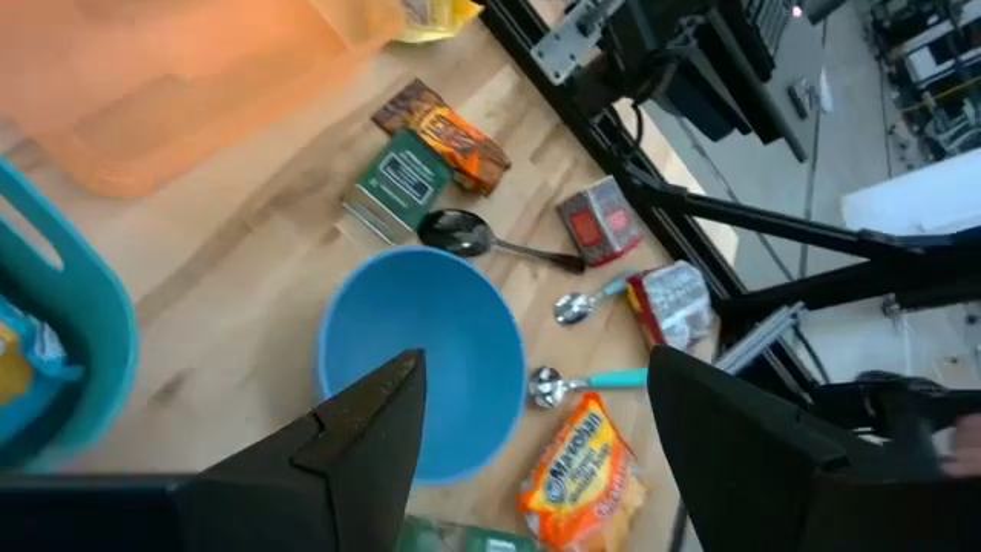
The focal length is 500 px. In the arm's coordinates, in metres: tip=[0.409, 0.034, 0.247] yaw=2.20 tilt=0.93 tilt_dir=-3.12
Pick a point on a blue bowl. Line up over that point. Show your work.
Blue bowl: at (417, 301)
Going straight down, the gripper lands at: (253, 436)
Gap right in the image ≈ 0.092 m
Gap up in the image ≈ 0.098 m
Image right, in the arm's axes = (cos(yaw), sin(yaw)) = (cos(2.20), sin(2.20)) = (-0.589, 0.808)
Image up, in the arm's axes = (-sin(yaw), cos(yaw)) = (-0.808, -0.589)
Move = gap right × image right + gap up × image up = 0.092 × (-0.589, 0.808) + 0.098 × (-0.808, -0.589) = (-0.133, 0.017) m
New position = tip + move = (0.409, 0.034) + (-0.133, 0.017) = (0.276, 0.051) m
Distance to move = √((-0.133)² + 0.017²) = 0.134 m
Lined up already (within 0.02 m)? 0.134 ≥ 0.02, so no
